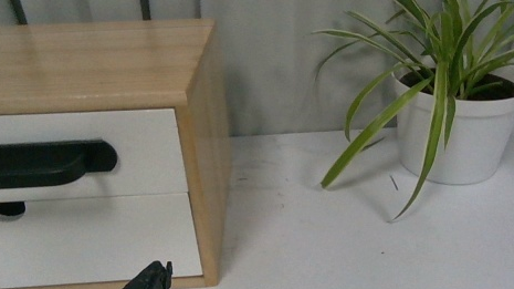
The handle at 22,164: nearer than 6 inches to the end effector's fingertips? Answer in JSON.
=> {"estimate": false}
